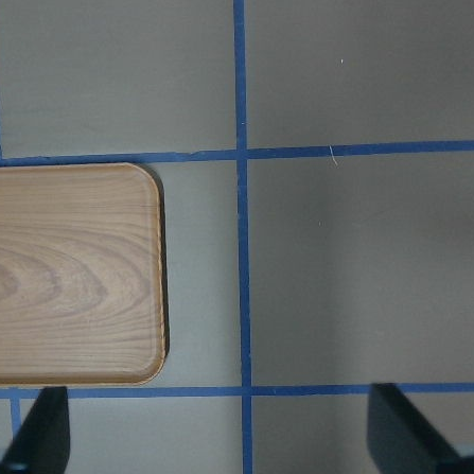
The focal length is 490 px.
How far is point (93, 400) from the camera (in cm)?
51.3
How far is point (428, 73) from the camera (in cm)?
46.2
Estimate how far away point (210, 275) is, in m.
0.493
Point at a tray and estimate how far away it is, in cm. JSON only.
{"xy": [7, 277], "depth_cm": 50.2}
